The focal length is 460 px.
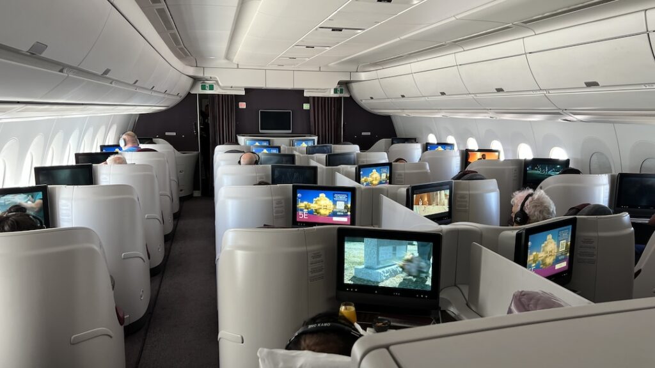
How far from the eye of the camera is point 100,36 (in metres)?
3.98

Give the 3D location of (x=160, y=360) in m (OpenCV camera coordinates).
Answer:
(-1.64, 1.74, 4.54)

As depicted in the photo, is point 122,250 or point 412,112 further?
point 412,112

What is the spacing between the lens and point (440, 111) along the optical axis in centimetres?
1213

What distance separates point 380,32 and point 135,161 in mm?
4917

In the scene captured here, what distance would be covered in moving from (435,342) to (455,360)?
0.05 meters

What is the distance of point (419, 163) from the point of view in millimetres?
7414

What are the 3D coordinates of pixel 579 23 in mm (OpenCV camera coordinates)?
(2919, -1866, 5367)

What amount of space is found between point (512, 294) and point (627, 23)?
12.5 feet

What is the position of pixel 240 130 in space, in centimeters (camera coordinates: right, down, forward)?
(-311, -194, 1662)

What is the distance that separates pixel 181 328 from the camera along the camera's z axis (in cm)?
523

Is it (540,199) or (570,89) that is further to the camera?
(570,89)

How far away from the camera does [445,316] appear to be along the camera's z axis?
2875mm

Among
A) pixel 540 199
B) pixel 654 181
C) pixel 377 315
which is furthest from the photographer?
pixel 654 181

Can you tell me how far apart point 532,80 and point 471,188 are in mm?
2644

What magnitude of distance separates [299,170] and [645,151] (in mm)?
5676

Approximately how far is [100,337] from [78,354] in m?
0.19

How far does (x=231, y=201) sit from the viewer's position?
4.80m

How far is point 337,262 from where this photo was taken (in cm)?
296

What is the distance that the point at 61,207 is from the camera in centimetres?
480

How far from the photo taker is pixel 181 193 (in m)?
13.3

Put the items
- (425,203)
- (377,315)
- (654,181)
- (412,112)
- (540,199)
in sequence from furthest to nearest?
(412,112) → (654,181) → (425,203) → (540,199) → (377,315)

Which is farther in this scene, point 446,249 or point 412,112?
point 412,112
